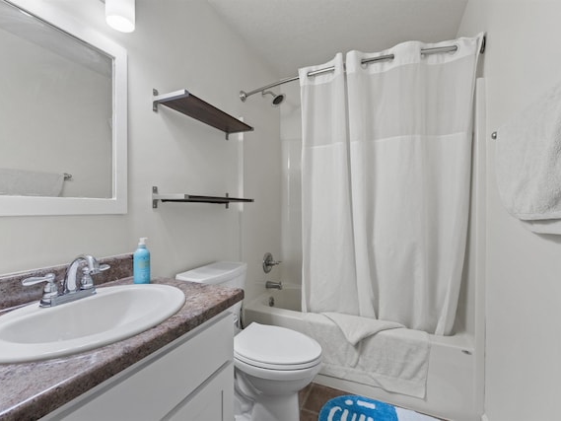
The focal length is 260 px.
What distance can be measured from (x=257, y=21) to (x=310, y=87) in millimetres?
552

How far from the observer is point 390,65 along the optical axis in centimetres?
165

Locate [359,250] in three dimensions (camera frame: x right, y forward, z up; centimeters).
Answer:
(50, 169, -26)

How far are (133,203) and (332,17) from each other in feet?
5.54

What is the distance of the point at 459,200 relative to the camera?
1500mm

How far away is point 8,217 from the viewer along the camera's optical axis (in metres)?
0.77

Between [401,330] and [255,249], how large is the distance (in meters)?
1.15

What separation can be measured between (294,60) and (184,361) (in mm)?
2369

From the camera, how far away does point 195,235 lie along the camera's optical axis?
150 cm

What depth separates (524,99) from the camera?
3.15 feet

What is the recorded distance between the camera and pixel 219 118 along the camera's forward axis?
1.51 meters

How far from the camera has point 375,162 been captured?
1.71m

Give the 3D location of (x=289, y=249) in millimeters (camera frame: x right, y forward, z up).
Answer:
(86, 2633, -394)

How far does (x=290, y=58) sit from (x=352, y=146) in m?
1.12

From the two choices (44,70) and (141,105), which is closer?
(44,70)

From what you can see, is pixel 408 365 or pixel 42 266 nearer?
pixel 42 266

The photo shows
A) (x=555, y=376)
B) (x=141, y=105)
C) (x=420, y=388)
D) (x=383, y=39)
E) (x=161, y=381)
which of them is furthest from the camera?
(x=383, y=39)

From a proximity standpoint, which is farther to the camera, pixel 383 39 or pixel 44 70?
pixel 383 39

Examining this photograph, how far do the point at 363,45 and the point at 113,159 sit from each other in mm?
1991

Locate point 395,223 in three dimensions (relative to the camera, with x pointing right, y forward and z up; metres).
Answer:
(0.71, 1.63, -0.08)

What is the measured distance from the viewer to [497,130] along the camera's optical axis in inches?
45.3

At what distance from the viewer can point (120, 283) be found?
3.31 ft

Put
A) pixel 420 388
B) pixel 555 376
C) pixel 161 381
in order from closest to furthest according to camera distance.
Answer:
pixel 161 381 < pixel 555 376 < pixel 420 388
